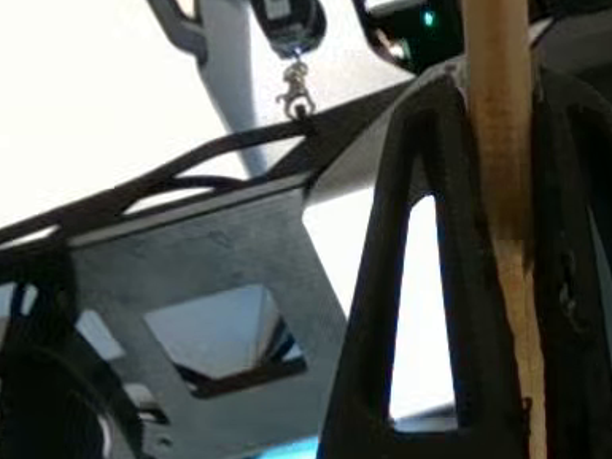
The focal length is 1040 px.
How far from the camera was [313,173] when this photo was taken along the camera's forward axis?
0.394 m

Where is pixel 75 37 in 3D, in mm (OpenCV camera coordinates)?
(-219, -183, 1001)

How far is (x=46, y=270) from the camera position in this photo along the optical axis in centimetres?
42.4

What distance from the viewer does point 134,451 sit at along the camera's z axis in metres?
0.475

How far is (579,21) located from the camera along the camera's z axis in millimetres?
409

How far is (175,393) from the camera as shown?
1.542 ft

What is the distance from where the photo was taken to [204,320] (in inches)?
18.34

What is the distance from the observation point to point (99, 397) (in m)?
0.447

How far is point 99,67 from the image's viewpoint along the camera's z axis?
1.033m

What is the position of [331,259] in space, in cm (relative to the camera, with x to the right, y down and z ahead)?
(0.9, 1.1, 40.2)

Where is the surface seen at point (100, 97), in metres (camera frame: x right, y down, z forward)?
(-0.207, -0.133, 1.063)

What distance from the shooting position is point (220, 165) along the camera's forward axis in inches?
16.53
